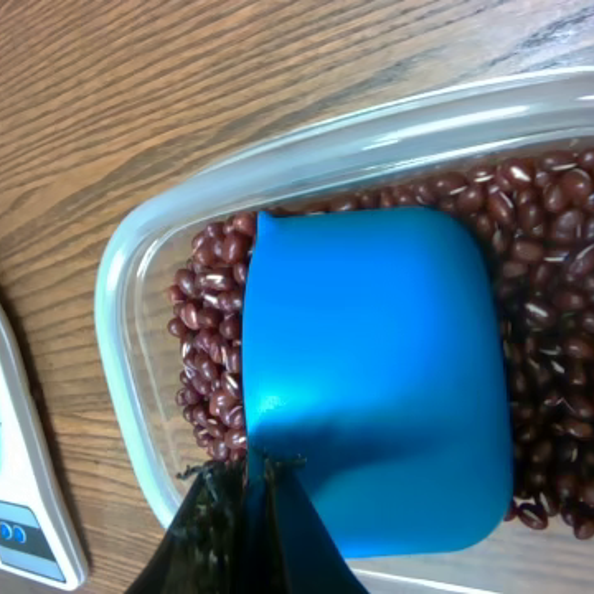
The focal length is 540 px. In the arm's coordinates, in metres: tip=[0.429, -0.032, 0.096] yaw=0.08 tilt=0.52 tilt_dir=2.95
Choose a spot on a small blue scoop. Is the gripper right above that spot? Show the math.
Small blue scoop: at (377, 398)
Where the gripper would land: (300, 445)
Error right in the image ≈ 0.012 m
Error up in the image ≈ 0.010 m
Image right, in the arm's axes = (cos(yaw), sin(yaw)) = (cos(0.08), sin(0.08)) = (0.997, 0.080)
Image up, in the arm's axes = (-sin(yaw), cos(yaw)) = (-0.080, 0.997)
Move = error right × image right + error up × image up = 0.012 × (0.997, 0.080) + 0.010 × (-0.080, 0.997) = (0.011, 0.011) m
Goal = tip + move = (0.429, -0.032) + (0.011, 0.011) = (0.440, -0.021) m
Length of the move = √(0.011² + 0.011²) = 0.016 m
Lined up (within 0.02 m)? 0.016 < 0.02, so yes
